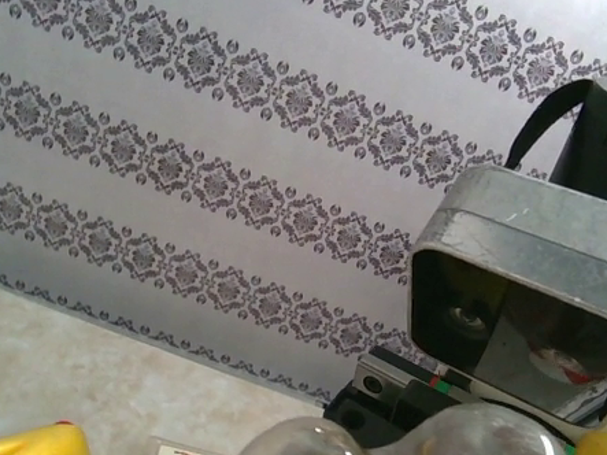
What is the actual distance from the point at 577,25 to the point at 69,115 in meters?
0.587

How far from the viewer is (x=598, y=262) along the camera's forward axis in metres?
0.085

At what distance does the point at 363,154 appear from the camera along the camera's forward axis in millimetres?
648

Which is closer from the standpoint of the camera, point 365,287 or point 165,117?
point 165,117

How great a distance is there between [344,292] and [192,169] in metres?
0.251

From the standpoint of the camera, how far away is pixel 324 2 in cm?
59.2

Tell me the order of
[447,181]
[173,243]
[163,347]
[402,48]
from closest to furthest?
[402,48], [447,181], [173,243], [163,347]

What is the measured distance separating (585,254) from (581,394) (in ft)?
0.133

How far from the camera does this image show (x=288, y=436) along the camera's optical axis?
0.414 ft

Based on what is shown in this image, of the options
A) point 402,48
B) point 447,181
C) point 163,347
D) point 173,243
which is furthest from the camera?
point 163,347

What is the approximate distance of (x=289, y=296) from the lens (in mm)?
722

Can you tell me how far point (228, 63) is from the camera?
2.047ft

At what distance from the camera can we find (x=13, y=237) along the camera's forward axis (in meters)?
0.724

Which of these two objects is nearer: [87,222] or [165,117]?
[165,117]

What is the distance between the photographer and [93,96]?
650 millimetres

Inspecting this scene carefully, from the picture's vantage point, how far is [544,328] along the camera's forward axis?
99mm

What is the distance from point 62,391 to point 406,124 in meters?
0.478

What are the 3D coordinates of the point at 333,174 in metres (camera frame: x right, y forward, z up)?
(0.037, 0.660, 0.063)

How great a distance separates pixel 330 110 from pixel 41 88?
34.0cm

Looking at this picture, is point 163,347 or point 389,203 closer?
point 389,203

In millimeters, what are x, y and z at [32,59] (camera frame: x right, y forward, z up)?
(-311, 641, 192)

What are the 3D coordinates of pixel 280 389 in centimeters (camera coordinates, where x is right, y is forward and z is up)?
(-3.3, 76.1, -23.2)

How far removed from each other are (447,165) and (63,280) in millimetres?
527
